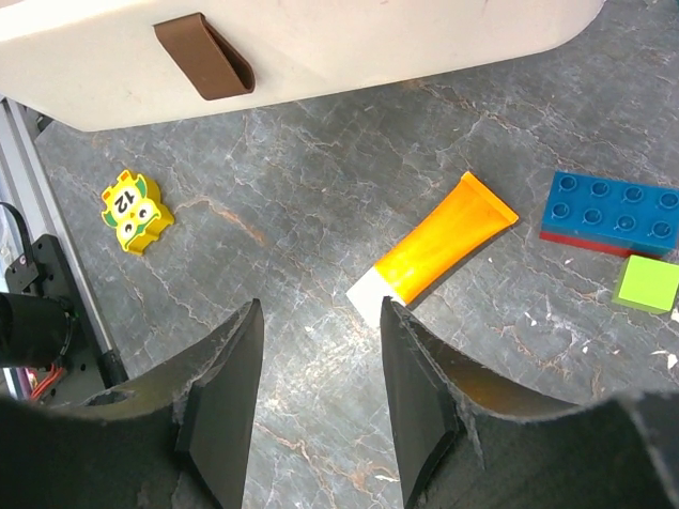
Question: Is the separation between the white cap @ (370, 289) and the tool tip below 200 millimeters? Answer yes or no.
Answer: yes

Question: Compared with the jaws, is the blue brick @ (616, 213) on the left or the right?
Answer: right

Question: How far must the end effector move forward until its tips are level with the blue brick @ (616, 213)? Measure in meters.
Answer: 0.092 meters

